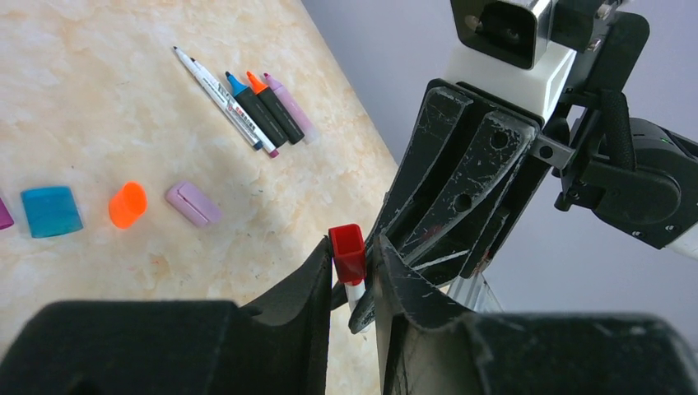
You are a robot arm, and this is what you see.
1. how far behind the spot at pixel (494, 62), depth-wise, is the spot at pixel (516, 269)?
501 millimeters
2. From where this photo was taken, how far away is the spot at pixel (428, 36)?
585 millimeters
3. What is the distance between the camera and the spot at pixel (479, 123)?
173 millimeters
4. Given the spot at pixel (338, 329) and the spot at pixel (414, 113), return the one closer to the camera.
The spot at pixel (338, 329)
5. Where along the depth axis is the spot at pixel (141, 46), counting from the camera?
338 millimeters
